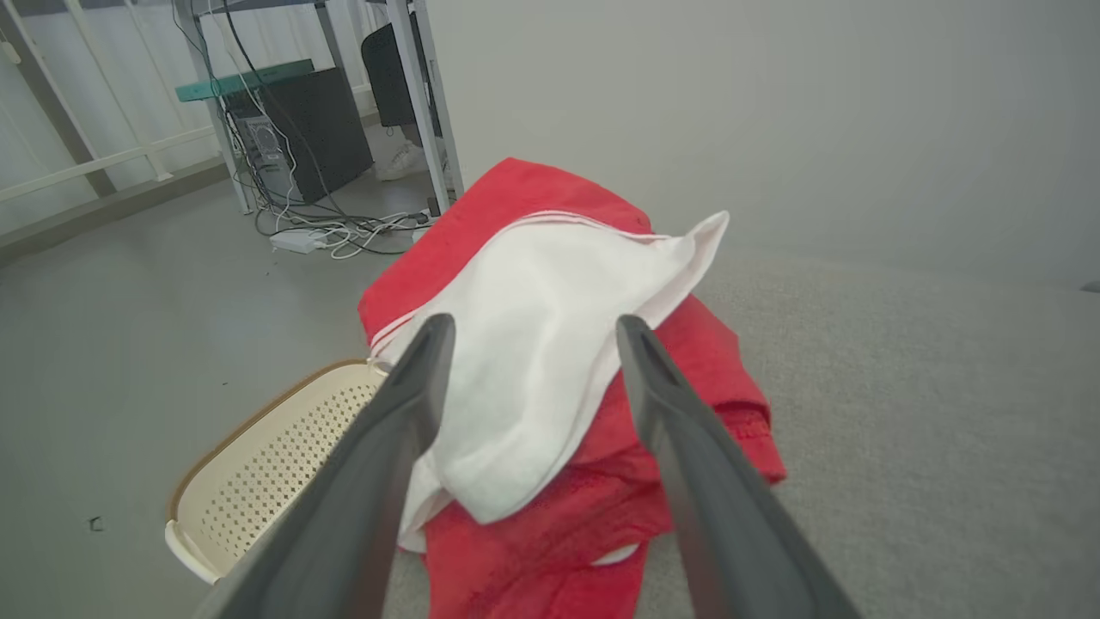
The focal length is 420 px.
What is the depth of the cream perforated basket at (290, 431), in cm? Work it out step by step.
Physical span ≈ 31.0 cm
Edges: (177, 557), (355, 360)
Span in pixels = sqrt((355 - 177)^2 + (557 - 360)^2) = 266 px
Depth = focal length * physical span / span in pixels = 420 * 31.0 / 266 = 48.9 cm
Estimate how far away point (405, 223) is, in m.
1.335
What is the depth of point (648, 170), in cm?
67.8
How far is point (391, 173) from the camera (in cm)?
171.4
